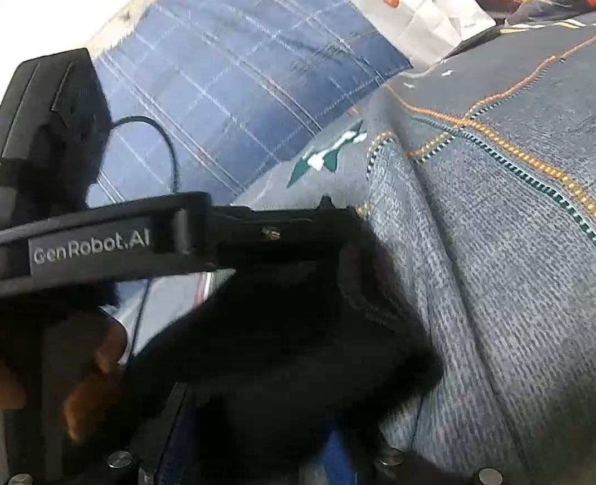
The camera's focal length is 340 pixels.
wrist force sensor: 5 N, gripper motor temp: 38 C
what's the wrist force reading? 5 N
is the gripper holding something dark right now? Yes, something black.
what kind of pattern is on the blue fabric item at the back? Plaid with pale lines
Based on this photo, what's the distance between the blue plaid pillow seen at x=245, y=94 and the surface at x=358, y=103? I'd say 174 millimeters.
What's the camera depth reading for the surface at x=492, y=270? I'd say 102 millimeters.
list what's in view A black gripper with a hand on it, a dark cloth-like item, a blue pillow, a grey patterned bed covering and something white at the back.
